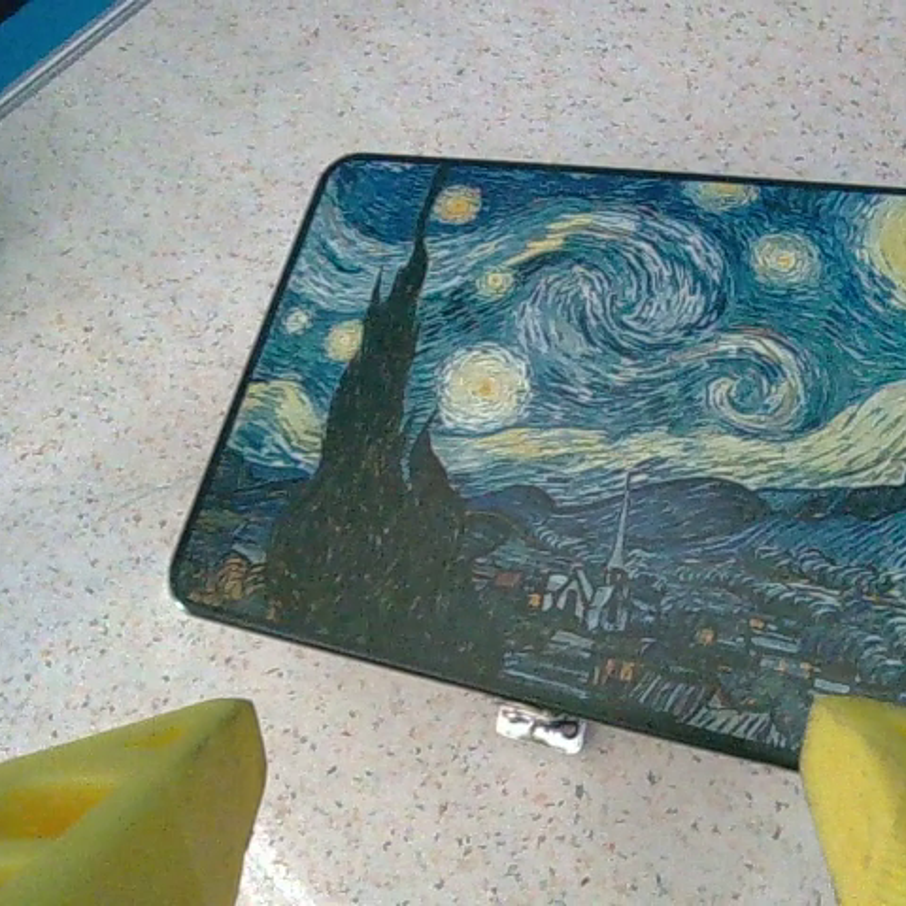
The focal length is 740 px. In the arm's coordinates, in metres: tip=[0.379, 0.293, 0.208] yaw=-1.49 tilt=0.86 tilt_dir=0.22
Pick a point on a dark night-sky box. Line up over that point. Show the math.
Dark night-sky box: at (669, 418)
Spot straight below the gripper: (616, 751)
Error right in the picture ~ 0.026 m
Error up in the picture ~ 0.092 m
Picture right, in the arm's axes = (cos(yaw), sin(yaw)) = (cos(-1.49), sin(-1.49)) = (0.081, -0.997)
Picture up, in the arm's axes = (-sin(yaw), cos(yaw)) = (0.997, 0.081)
Move = error right * picture right + error up * picture up = 0.026 * (0.081, -0.997) + 0.092 * (0.997, 0.081) = (0.094, -0.018) m
Goal = tip + move = (0.379, 0.293) + (0.094, -0.018) = (0.473, 0.275) m
Distance to move = sqrt(0.094**2 + (-0.018)**2) = 0.096 m
Lined up already (within 0.02 m)? 0.096 >= 0.02, so no
